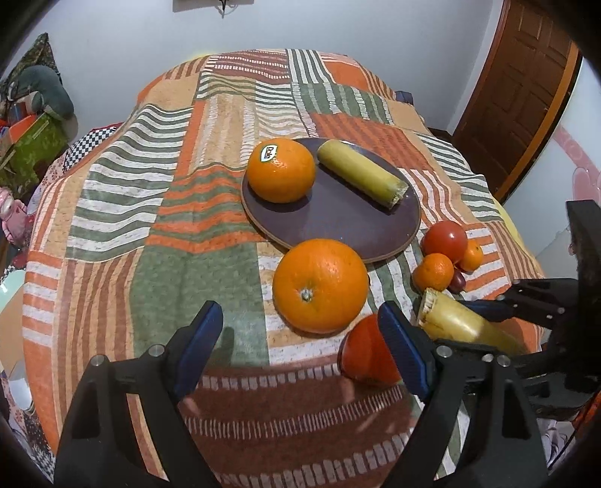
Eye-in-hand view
Who's closer to the camera, the sticker at (268, 153) or point (453, 156)?
a: the sticker at (268, 153)
b: point (453, 156)
=> a
i need the depth for the striped quilt at (158, 195)
a: 22.1cm
b: 11.6cm
=> a
Length of the straight line joining the big orange at (320, 286) and the sticker at (268, 153)?
a: 17.8cm
b: 25.1cm
c: 12.7cm
=> c
Find the distance between point (155, 199) and the camera.
a: 21.5cm
b: 39.2cm
c: 71.3cm
d: 11.8cm
=> a
depth from camera for the big orange at (320, 286)
a: 36.3cm
b: 13.0cm
c: 21.7cm
d: 7.8cm
=> b
Kindly provide the distance between point (453, 156) and the striped quilt at (158, 195).
a: 33.6cm
b: 51.0cm
=> b
How far does point (268, 382) lie from the point of view of this shot?
a: 8.0cm
b: 5.0cm
c: 3.1cm
d: 13.0cm
=> d
